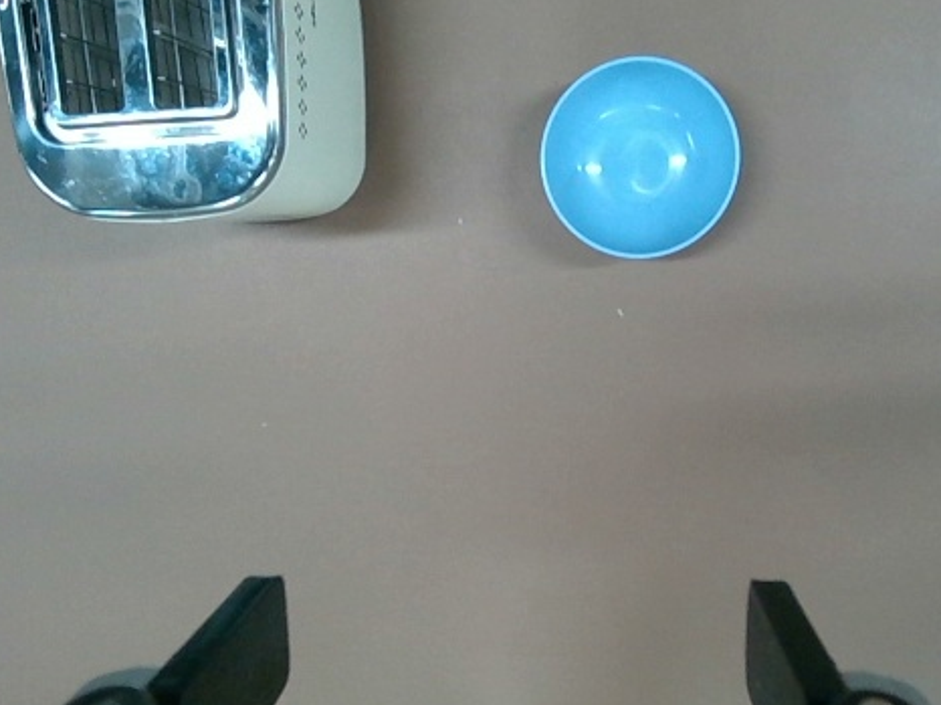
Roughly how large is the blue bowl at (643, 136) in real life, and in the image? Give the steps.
Physical size: about 13.6 cm
Opposite edges: (641, 57), (641, 257)
Size in the image = 257 - 57 = 200 px
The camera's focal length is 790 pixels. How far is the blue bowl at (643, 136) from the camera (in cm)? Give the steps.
Depth = focal length * physical size / size in the image = 790 * 13.6 / 200 = 53.7 cm
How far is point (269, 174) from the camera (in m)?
0.424
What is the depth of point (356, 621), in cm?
64.1
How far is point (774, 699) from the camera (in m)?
0.130
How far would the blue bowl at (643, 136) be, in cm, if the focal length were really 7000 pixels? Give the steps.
Depth = focal length * physical size / size in the image = 7000 * 13.6 / 200 = 476.0 cm
